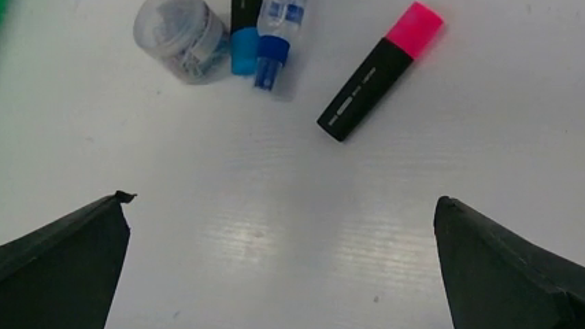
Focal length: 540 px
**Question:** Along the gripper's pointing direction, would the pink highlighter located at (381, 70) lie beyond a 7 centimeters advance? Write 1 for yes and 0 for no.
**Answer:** 1

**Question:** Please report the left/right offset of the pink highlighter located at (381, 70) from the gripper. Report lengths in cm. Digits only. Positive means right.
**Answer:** 5.8

